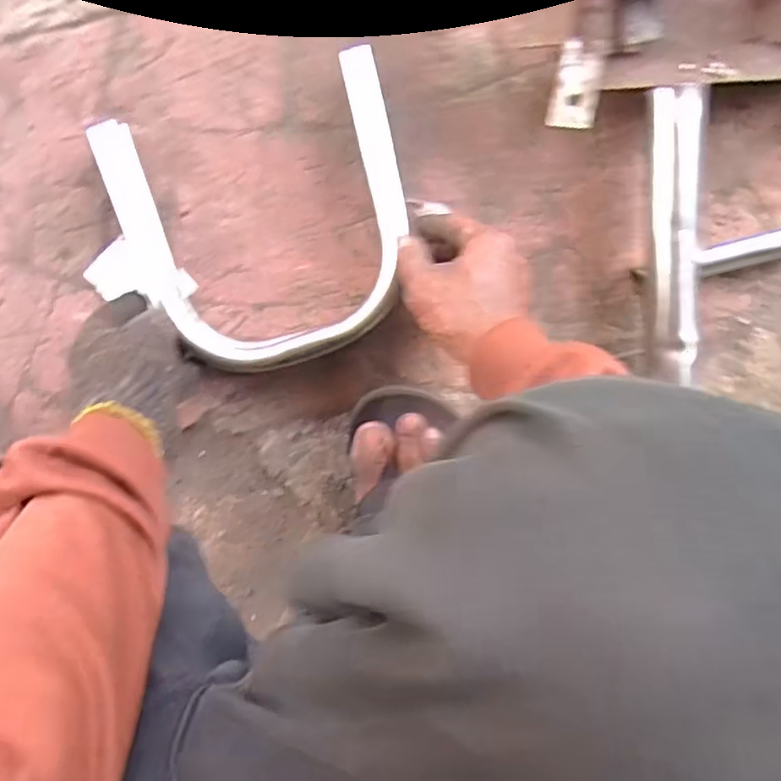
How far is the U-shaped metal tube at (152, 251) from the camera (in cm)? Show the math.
Edge pixels: (339, 53), (339, 348)
Real size ~ 22.3 cm
Apparent size = 348 - 53 = 295 px
Focal length ~ 660 px
Depth = focal length * real size / apparent size = 660 * 22.3 / 295 = 49.9 cm
